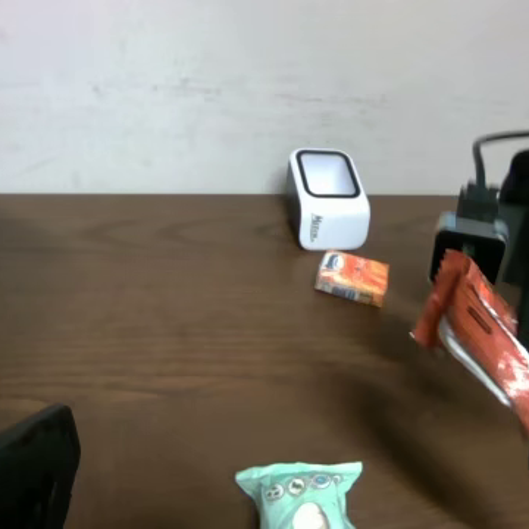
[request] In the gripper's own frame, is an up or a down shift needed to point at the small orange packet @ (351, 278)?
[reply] down
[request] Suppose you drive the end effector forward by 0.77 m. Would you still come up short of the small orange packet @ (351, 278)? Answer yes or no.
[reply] no
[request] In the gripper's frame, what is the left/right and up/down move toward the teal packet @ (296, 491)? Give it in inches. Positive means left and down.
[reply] (0.1, 7.5)
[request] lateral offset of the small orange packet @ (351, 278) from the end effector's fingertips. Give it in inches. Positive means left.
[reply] -2.1
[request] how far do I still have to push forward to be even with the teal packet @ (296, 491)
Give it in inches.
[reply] 5.4
